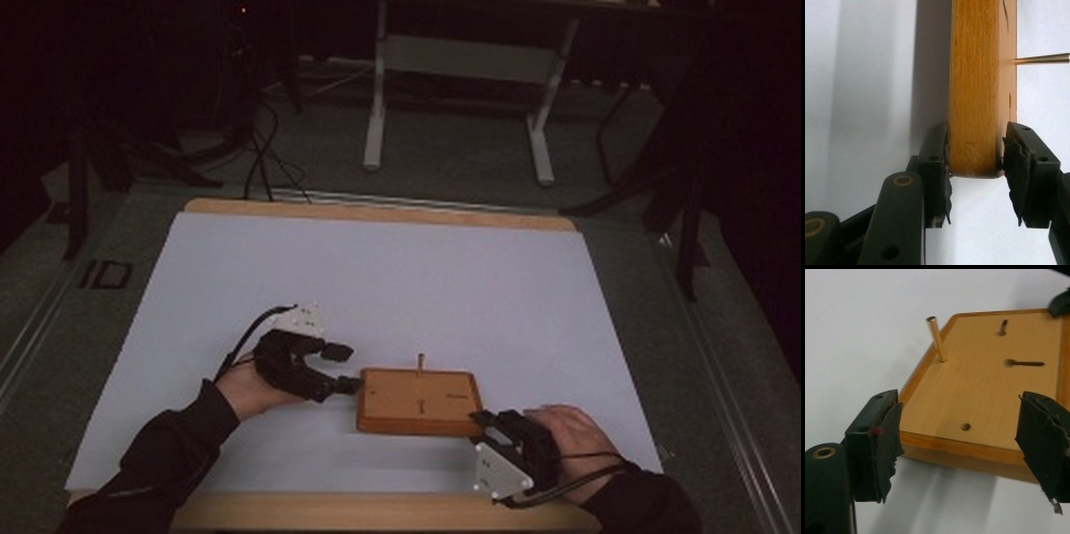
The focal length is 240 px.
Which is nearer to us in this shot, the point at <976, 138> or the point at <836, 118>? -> point at <976, 138>
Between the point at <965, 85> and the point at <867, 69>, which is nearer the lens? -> point at <965, 85>
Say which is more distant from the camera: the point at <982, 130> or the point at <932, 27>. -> point at <932, 27>
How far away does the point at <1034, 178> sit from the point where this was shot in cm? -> 7.1
